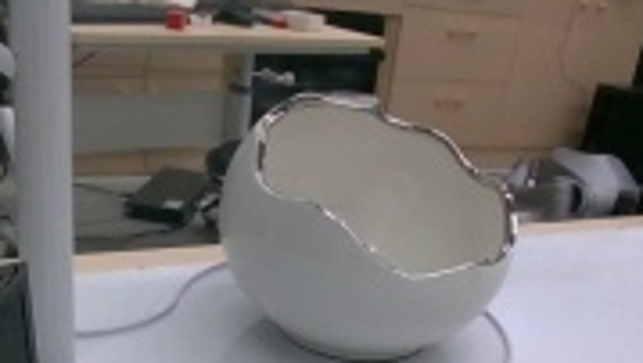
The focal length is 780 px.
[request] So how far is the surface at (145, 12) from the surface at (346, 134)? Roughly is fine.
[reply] 136cm
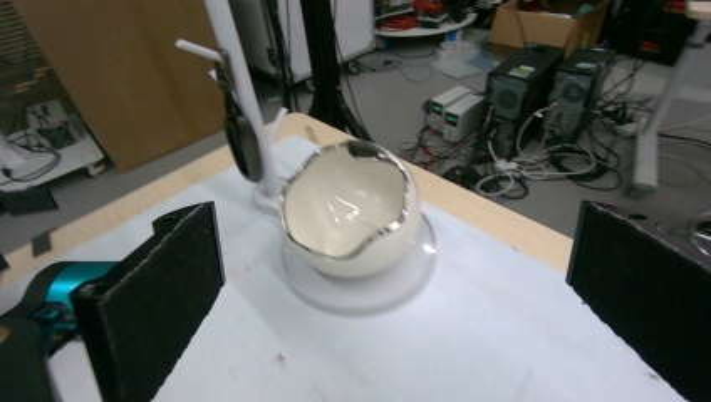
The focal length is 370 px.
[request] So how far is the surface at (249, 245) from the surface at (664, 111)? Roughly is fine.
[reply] 169cm
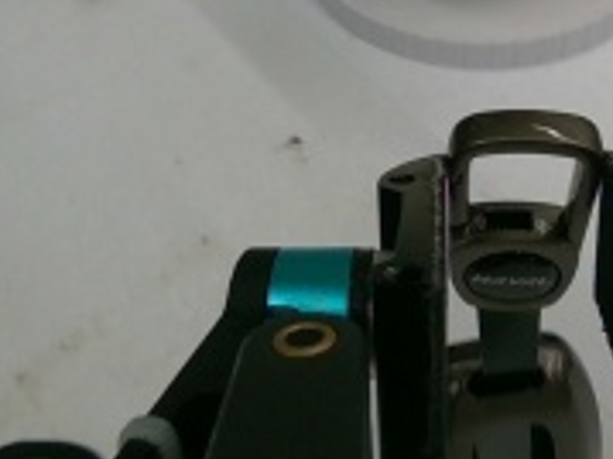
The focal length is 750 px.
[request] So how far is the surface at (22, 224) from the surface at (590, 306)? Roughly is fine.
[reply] 20cm
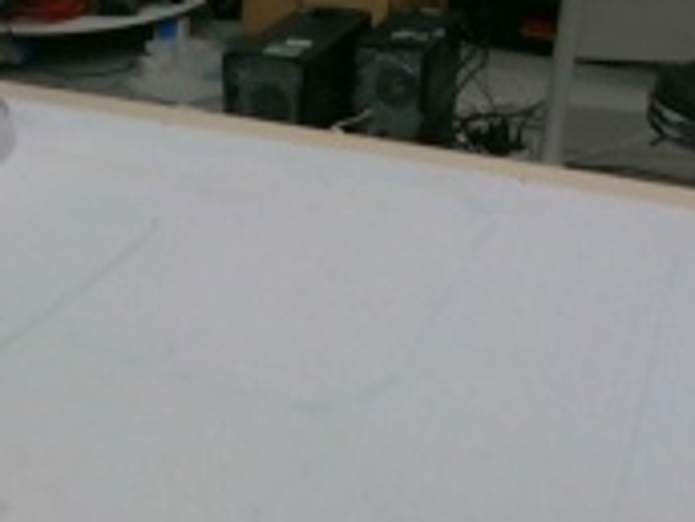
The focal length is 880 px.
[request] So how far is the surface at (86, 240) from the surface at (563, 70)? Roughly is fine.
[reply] 162cm
